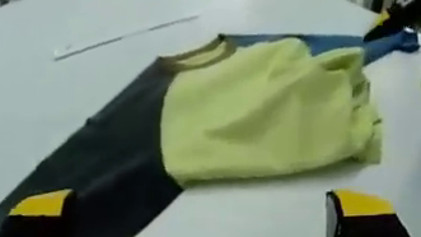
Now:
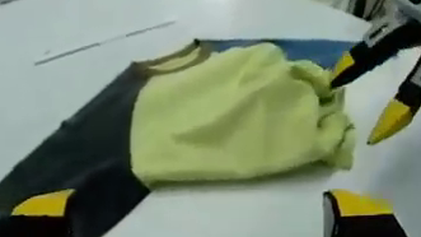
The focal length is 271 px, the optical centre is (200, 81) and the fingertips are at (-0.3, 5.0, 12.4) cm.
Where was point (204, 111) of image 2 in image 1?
[235, 106]
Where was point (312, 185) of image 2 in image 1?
[343, 181]
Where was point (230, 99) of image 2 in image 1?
[261, 94]
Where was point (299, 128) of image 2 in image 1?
[335, 121]
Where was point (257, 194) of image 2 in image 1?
[293, 190]
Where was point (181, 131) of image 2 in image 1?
[213, 127]
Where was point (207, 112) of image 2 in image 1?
[239, 107]
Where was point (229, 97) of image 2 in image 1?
[260, 91]
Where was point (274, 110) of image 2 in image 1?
[309, 103]
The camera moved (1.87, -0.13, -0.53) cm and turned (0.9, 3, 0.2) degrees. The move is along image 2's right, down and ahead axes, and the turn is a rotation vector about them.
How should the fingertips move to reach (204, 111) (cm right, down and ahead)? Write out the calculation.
Match in image 1: (235, 106)
Lens distortion: small
Corrected for the turn = (235, 106) rotated by (-0.9, -3, -0.2) degrees = (221, 110)
Parallax in x = 221 − 204 = 17 px
Pixels from centre = 221 − 200 = 21 px
Depth = (focal length × move right − pixels from centre × move ahead) / parallax = (271 × 1.87 − 21 × (-0.53)) / 17 = (506.77 − (-11.13)) / 17 = 517.9 / 17 = 30.5 cm
Right of the camera = (x − centre x) × depth / focal length = (204 − 200) × 30.5 / 271 = 0.5 cm
Down from the camera = (y − centre y) × depth / focal length = (111 − 81) × 30.5 / 271 = 3.4 cm
From the fingertips = (right, down, depth) − fingertips = (0.5, 3.4, 30.5) − (-0.3, 5.0, 12.4) = (0.8, -1.6, 18.1) cm
Is that point where the fingertips would close? no
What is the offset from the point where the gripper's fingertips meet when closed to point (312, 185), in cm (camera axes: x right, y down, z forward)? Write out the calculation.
Match in image 1: (343, 181)
Lens distortion: too large to triangulate
Estimated depth ≈ 22.9 cm
Right of the camera ≈ 10.7 cm
Down from the camera ≈ 9.9 cm
From the fingertips = (right, down, depth) − fingertips = (10.7, 9.9, 22.9) − (-0.3, 5.0, 12.4) = (11.0, 4.9, 10.5) cm
Is that point where the fingertips would close? no
